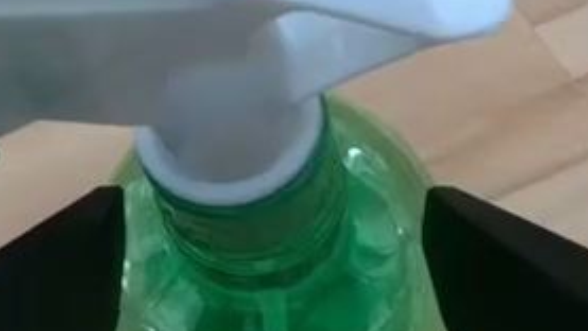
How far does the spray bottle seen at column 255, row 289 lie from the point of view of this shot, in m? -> 0.136 meters.
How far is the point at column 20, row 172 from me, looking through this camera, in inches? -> 8.7 inches.
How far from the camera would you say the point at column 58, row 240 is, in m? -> 0.083 meters.
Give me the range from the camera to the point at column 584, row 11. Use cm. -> 24.1 centimeters.
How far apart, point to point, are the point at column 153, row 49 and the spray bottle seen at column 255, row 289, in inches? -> 2.9 inches.
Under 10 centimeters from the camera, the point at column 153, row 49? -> Yes.
